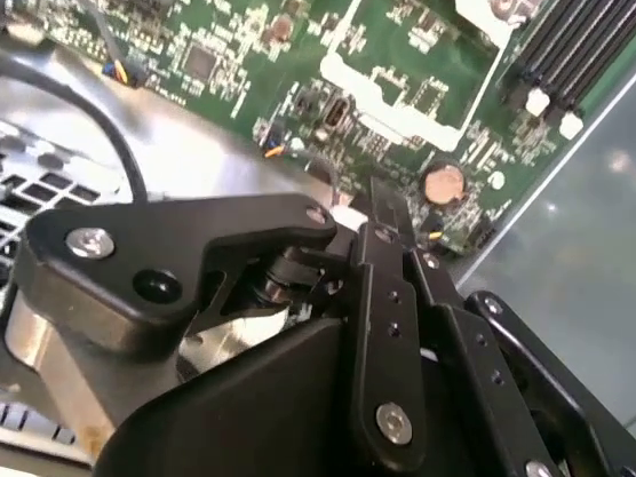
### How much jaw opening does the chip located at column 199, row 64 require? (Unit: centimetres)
1.1 cm

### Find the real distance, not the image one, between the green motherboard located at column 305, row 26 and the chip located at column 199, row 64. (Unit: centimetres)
4.8 cm

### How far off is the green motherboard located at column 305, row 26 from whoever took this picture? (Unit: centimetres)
18.6 cm

